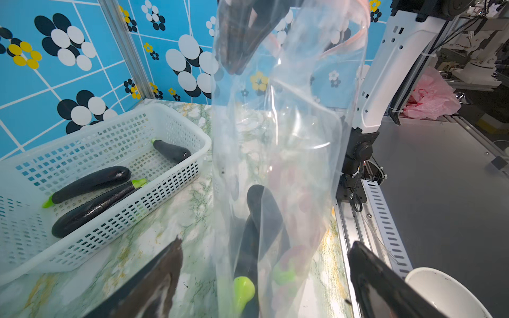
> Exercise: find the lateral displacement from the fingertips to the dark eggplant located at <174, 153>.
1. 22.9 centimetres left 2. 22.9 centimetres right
1. 22.9 centimetres left
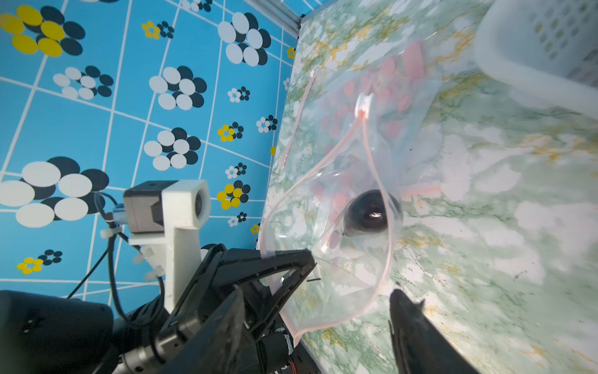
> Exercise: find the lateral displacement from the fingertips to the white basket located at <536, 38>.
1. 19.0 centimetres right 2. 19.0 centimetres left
1. 19.0 centimetres right
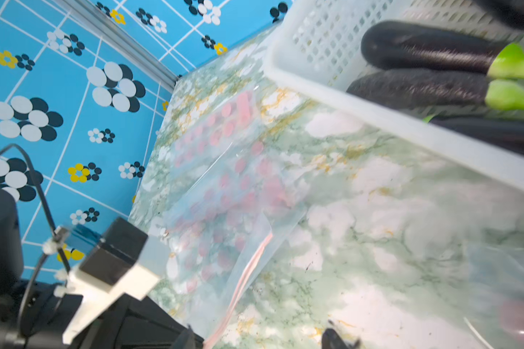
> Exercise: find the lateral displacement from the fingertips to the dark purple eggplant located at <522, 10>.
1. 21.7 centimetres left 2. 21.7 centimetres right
2. 21.7 centimetres right
